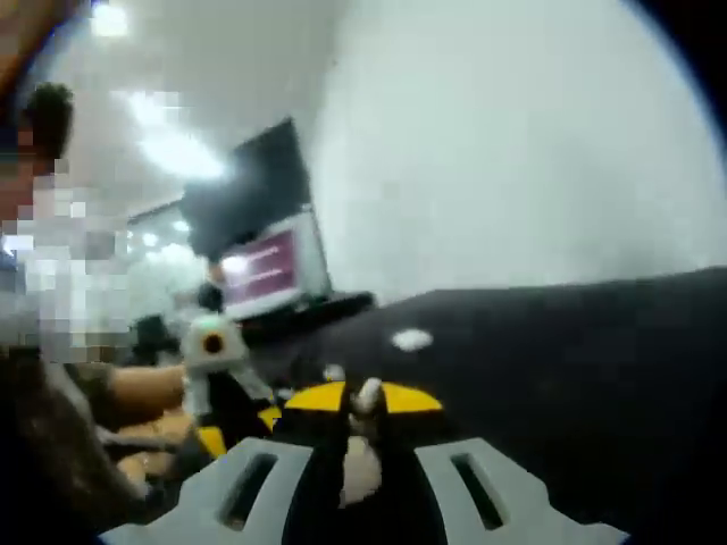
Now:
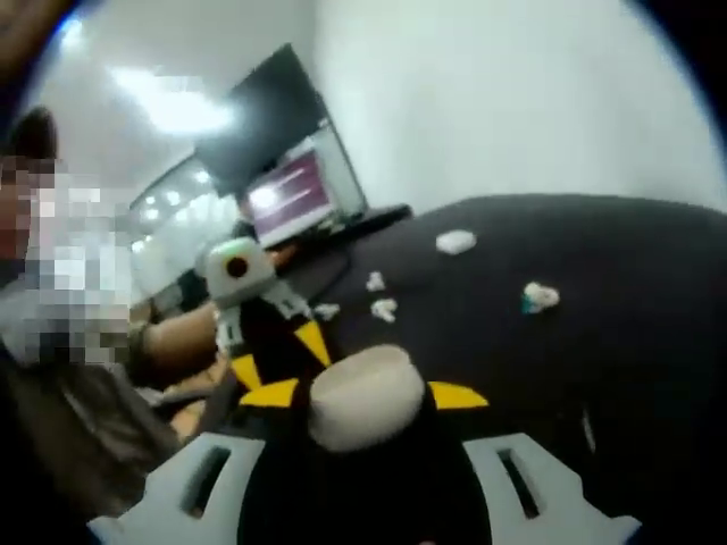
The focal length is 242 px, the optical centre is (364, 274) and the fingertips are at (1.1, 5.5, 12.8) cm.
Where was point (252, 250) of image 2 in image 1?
[229, 331]
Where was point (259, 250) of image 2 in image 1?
[233, 331]
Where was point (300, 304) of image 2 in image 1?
[264, 389]
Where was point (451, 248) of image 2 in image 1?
[408, 344]
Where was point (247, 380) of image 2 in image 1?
[211, 449]
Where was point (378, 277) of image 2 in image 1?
[335, 368]
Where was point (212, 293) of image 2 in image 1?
[186, 360]
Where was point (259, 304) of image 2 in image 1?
[226, 380]
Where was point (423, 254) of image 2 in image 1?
[380, 349]
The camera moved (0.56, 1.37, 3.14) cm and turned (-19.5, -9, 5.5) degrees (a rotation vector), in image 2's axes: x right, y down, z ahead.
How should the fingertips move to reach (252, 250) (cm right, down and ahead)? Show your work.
Same point in image 1: (229, 331)
Lens distortion: too large to triangulate
Estimated depth ≈ 23.8 cm
Right of the camera ≈ -11.9 cm
Down from the camera ≈ -2.5 cm
From the fingertips = (right, down, depth) − fingertips = (-11.9, -2.5, 23.8) − (1.1, 5.5, 12.8) = (-13.0, -8.0, 11.0) cm
Between the fingers? no
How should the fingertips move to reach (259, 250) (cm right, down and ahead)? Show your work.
Same point in image 1: (233, 331)
Lens distortion: too large to triangulate
Estimated depth ≈ 24.4 cm
Right of the camera ≈ -11.3 cm
Down from the camera ≈ -2.6 cm
From the fingertips = (right, down, depth) − fingertips = (-11.3, -2.6, 24.4) − (1.1, 5.5, 12.8) = (-12.4, -8.1, 11.6) cm
Between the fingers? no
